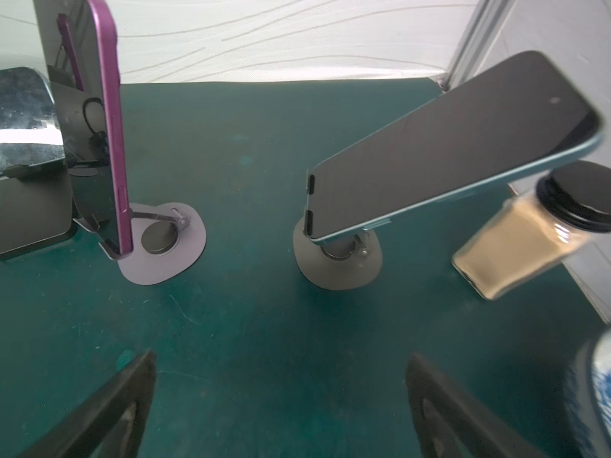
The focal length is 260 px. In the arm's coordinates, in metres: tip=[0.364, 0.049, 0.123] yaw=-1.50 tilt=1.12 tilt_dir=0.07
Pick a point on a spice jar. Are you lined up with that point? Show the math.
Spice jar: pixel (520, 241)
Spot straight below the gripper: (279, 396)
Gap right in the picture ~ 0.164 m
Gap up in the picture ~ 0.077 m
Picture right, in the arm's axes = (cos(yaw), sin(yaw)) = (cos(-1.50), sin(-1.50)) = (0.071, -0.997)
Picture up, in the arm's axes = (-sin(yaw), cos(yaw)) = (0.997, 0.071)
Move = gap right * picture right + gap up * picture up = 0.164 * (0.071, -0.997) + 0.077 * (0.997, 0.071) = (0.088, -0.158) m
Target = tip + move = (0.364, 0.049) + (0.088, -0.158) = (0.452, -0.109) m
Distance to move = sqrt(0.088**2 + (-0.158)**2) = 0.181 m
Lined up (within 0.02 m)? 0.181 >= 0.02, so no
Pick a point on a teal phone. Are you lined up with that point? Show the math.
Teal phone: pixel (457, 151)
Spot straight below the gripper: (279, 396)
Gap right in the picture ~ 0.094 m
Gap up in the picture ~ 0.092 m
Picture right, in the arm's axes = (cos(yaw), sin(yaw)) = (cos(-1.50), sin(-1.50)) = (0.071, -0.997)
Picture up, in the arm's axes = (-sin(yaw), cos(yaw)) = (0.997, 0.071)
Move = gap right * picture right + gap up * picture up = 0.094 * (0.071, -0.997) + 0.092 * (0.997, 0.071) = (0.098, -0.087) m
Target = tip + move = (0.364, 0.049) + (0.098, -0.087) = (0.462, -0.038) m
Distance to move = sqrt(0.098**2 + (-0.087)**2) = 0.131 m
Lined up (within 0.02 m)? 0.131 >= 0.02, so no
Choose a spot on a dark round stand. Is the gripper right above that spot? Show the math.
Dark round stand: pixel (337, 265)
Spot straight below the gripper: (279, 396)
Gap right in the picture ~ 0.054 m
Gap up in the picture ~ 0.094 m
Picture right, in the arm's axes = (cos(yaw), sin(yaw)) = (cos(-1.50), sin(-1.50)) = (0.071, -0.997)
Picture up, in the arm's axes = (-sin(yaw), cos(yaw)) = (0.997, 0.071)
Move = gap right * picture right + gap up * picture up = 0.054 * (0.071, -0.997) + 0.094 * (0.997, 0.071) = (0.098, -0.047) m
Target = tip + move = (0.364, 0.049) + (0.098, -0.047) = (0.462, 0.002) m
Distance to move = sqrt(0.098**2 + (-0.047)**2) = 0.109 m
Lined up (within 0.02 m)? 0.109 >= 0.02, so no
